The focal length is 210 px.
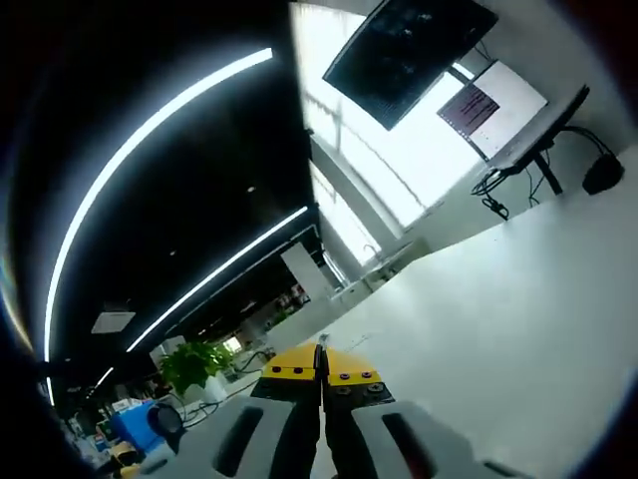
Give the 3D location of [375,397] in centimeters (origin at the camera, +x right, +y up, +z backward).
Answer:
(1.7, -5.7, -6.4)

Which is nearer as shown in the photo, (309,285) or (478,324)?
(478,324)

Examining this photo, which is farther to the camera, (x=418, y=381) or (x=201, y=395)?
(x=201, y=395)

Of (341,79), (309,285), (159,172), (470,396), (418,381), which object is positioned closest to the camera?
(470,396)

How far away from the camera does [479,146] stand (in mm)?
457

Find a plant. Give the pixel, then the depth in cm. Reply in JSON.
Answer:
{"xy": [195, 364], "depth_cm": 65.1}

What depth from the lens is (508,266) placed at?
0.242 meters

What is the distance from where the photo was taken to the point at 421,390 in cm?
16.5

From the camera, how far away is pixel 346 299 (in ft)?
9.427

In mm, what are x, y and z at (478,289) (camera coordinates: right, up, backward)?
(233, -69, -271)

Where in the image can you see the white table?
(518,299)

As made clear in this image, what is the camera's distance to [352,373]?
0.263 ft

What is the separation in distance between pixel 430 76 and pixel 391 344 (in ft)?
2.355

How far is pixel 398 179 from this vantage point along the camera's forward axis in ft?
5.284

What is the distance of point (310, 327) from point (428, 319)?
0.901 metres

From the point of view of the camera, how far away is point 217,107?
1.528 meters

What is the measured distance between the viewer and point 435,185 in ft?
4.194

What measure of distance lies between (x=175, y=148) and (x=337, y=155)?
1788 mm

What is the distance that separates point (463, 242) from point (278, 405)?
719 mm
